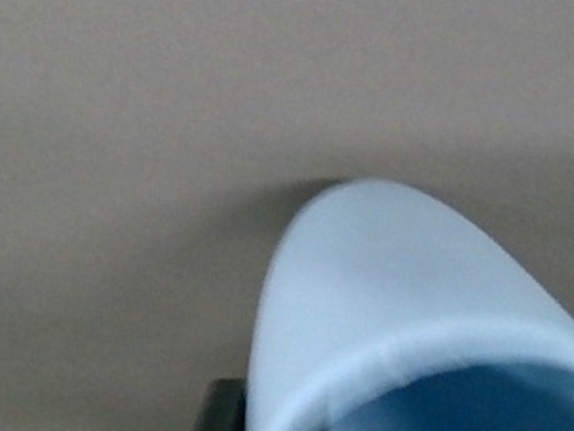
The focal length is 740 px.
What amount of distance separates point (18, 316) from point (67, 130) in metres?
0.064

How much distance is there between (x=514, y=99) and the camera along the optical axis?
0.723 ft

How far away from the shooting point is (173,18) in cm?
20.9

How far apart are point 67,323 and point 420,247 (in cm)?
11.9

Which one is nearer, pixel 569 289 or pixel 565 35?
pixel 565 35

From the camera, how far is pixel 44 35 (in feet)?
0.689

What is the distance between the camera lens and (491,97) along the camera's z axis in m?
0.220

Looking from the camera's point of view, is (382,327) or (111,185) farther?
(111,185)

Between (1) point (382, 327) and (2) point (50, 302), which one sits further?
(2) point (50, 302)

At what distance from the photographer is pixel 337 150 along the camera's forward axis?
22.4cm

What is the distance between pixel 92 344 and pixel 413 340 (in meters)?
0.130

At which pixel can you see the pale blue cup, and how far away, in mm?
(436, 321), 157 mm

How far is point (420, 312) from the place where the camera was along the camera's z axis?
6.29 inches

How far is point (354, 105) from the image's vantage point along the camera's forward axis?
220mm

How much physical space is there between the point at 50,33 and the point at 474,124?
5.03 inches

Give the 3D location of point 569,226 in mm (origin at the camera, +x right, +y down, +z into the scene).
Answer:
(92, 4, 235)

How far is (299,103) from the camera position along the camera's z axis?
21.9 centimetres

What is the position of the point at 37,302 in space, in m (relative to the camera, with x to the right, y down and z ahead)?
(-0.079, 0.027, 0.238)
